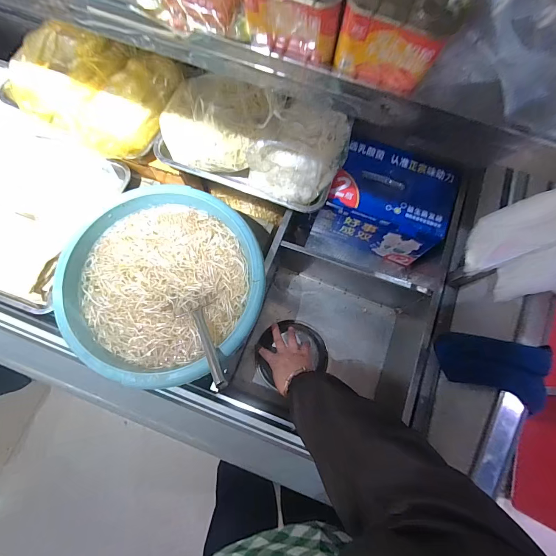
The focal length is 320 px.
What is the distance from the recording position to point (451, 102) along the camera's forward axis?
37.7 centimetres

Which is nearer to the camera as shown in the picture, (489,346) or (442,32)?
(442,32)

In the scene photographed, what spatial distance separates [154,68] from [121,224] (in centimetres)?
35.3

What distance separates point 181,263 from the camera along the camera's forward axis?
0.638m

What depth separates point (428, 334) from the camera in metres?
0.659

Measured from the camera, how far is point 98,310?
60.7cm

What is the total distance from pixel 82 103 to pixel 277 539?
3.177 feet

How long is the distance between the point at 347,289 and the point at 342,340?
0.136 metres

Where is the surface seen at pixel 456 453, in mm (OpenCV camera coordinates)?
(276, 270, 500)

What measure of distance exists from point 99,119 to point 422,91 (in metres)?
0.653

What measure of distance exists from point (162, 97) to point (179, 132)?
9.5 centimetres

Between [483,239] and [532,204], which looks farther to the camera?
[483,239]

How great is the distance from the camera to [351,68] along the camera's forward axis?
1.059 ft

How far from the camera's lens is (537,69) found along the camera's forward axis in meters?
0.330

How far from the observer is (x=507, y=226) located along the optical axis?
36.7 centimetres

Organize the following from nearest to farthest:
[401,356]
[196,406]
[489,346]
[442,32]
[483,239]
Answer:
1. [442,32]
2. [483,239]
3. [489,346]
4. [196,406]
5. [401,356]

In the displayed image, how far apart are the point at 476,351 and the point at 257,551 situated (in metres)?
0.517

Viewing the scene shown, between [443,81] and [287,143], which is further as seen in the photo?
[287,143]

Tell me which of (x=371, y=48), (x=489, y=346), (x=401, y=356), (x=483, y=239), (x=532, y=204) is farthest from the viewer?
(x=401, y=356)

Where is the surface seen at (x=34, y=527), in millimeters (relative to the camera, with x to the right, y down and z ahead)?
(-865, 882, 1138)

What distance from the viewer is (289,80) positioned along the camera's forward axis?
1.174ft

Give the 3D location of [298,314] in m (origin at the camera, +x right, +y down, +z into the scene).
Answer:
(0.053, 0.094, 0.851)

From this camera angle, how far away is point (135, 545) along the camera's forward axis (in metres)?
1.100
